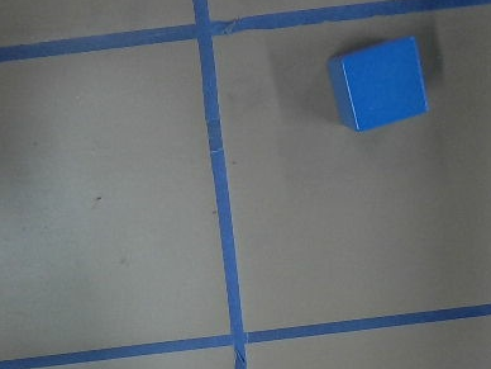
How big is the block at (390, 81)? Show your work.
Real span ≈ 5.9 cm
Edge pixels: (336, 97), (422, 73)
Span in pixels = √((422 - 336)² + (97 - 73)²) = 89 px
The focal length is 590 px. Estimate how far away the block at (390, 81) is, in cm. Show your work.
Depth = focal length · real span / span in pixels = 590 · 5.9 / 89 = 39.1 cm
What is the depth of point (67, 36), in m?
0.411
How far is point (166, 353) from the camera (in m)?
0.489
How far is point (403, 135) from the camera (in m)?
0.442
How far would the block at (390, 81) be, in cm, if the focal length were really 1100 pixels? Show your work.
Depth = focal length · real span / span in pixels = 1100 · 5.9 / 89 = 72.9 cm
